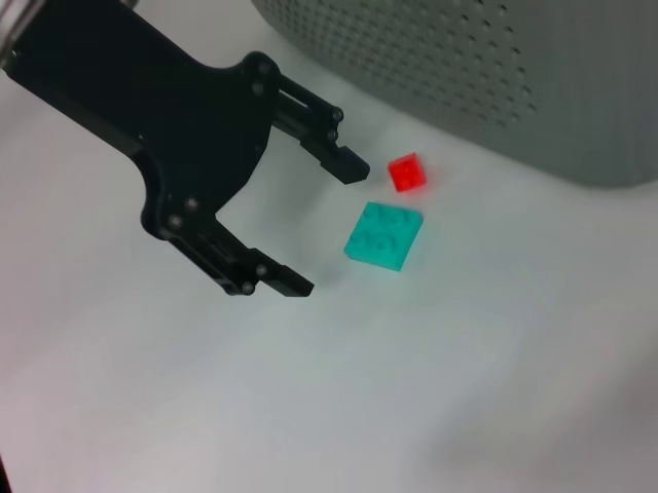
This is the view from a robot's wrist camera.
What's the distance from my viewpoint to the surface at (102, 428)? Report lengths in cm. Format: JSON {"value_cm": 35.3}
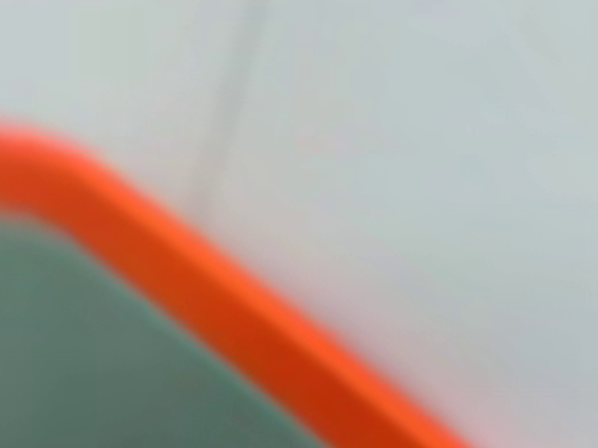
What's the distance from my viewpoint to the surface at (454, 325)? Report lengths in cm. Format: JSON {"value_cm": 36.3}
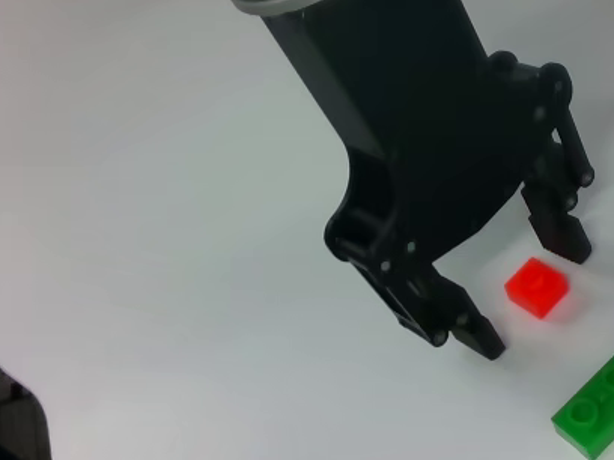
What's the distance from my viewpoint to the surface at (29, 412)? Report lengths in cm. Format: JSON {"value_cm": 134.4}
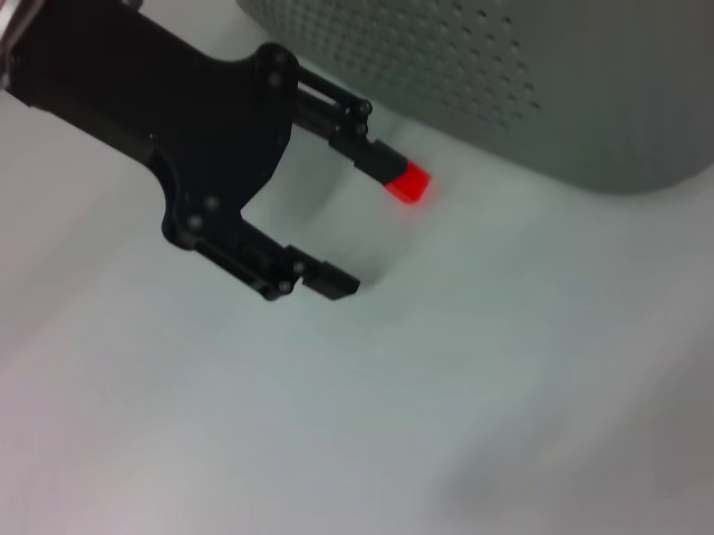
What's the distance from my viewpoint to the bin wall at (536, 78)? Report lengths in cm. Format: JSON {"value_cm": 22.6}
